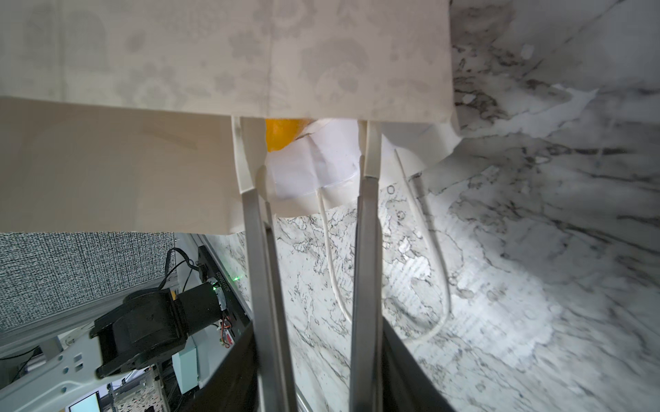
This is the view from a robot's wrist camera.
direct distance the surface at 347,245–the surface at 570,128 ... 13.2 centimetres
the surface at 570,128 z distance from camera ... 8.7 centimetres
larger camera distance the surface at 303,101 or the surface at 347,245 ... the surface at 347,245
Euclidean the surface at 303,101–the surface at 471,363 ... 15.4 centimetres
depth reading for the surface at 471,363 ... 12.7 centimetres
